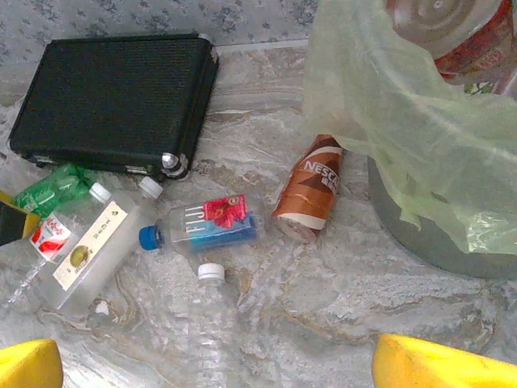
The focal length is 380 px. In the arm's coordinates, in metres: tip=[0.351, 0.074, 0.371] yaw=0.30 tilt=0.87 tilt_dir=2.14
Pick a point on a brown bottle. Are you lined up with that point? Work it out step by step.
Brown bottle: pixel (308, 188)
Spot straight below the gripper: (314, 361)
Error right in the image ≈ 0.017 m
Error up in the image ≈ 0.175 m
Image right, in the arm's axes = (cos(yaw), sin(yaw)) = (cos(0.30), sin(0.30)) = (0.955, 0.296)
Image up, in the arm's axes = (-sin(yaw), cos(yaw)) = (-0.296, 0.955)
Move = error right × image right + error up × image up = 0.017 × (0.955, 0.296) + 0.175 × (-0.296, 0.955) = (-0.036, 0.172) m
New position = tip + move = (0.351, 0.074) + (-0.036, 0.172) = (0.315, 0.246) m
Length of the move = √((-0.036)² + 0.172²) = 0.176 m
Lined up (within 0.02 m)? 0.176 ≥ 0.02, so no
